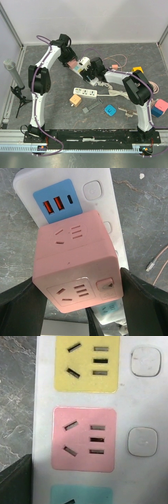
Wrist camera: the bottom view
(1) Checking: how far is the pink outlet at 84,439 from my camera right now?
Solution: Around 0.13 m.
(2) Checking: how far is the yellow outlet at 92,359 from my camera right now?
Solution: Around 0.13 m.
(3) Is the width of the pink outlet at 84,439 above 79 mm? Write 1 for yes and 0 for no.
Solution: 0
